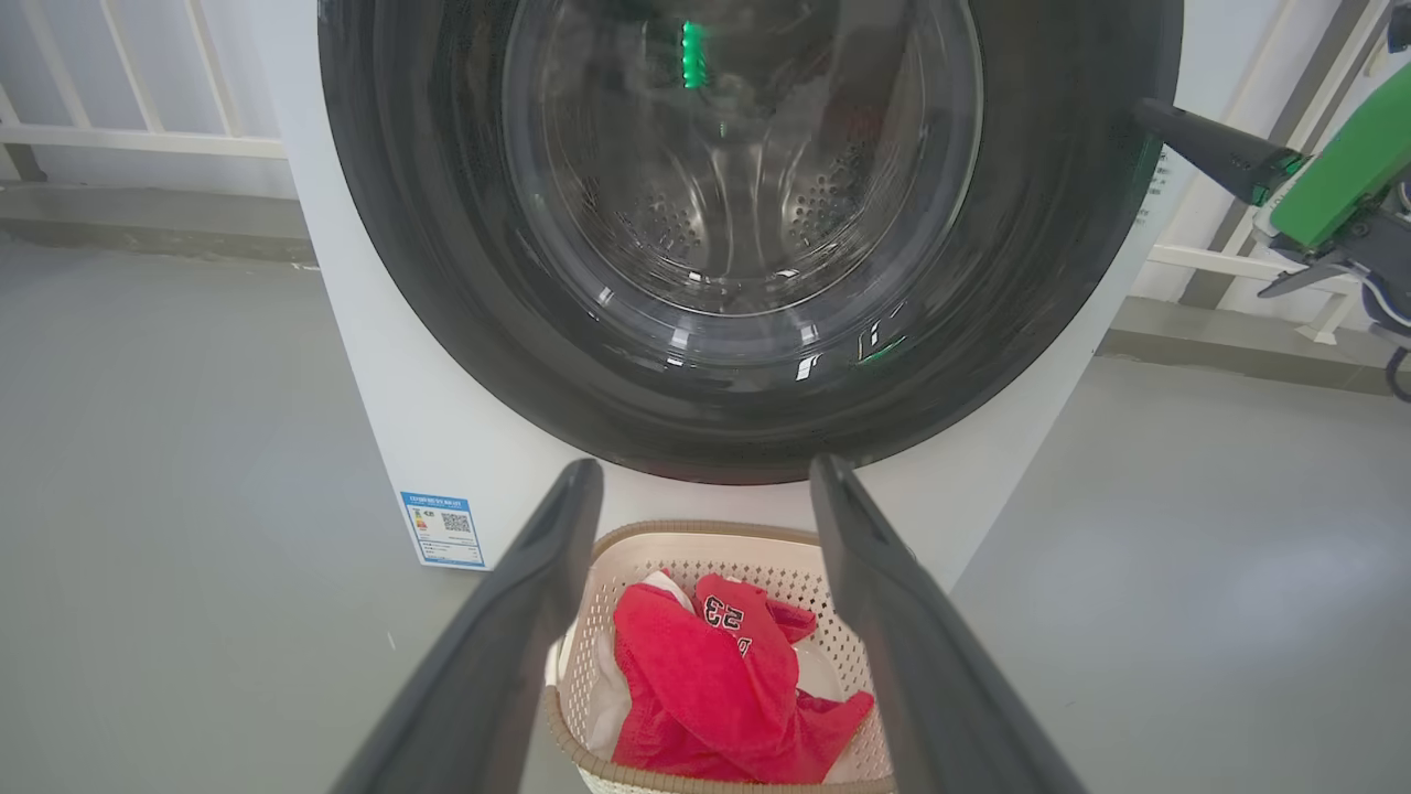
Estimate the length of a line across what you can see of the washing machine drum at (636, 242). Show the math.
Actual size ≈ 48.2 cm
Opposite edges: (373, 242), (1121, 242)
Size in pixels = 1121 - 373 = 748 px
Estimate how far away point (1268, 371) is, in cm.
132.2
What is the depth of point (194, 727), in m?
0.470
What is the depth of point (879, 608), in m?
0.068
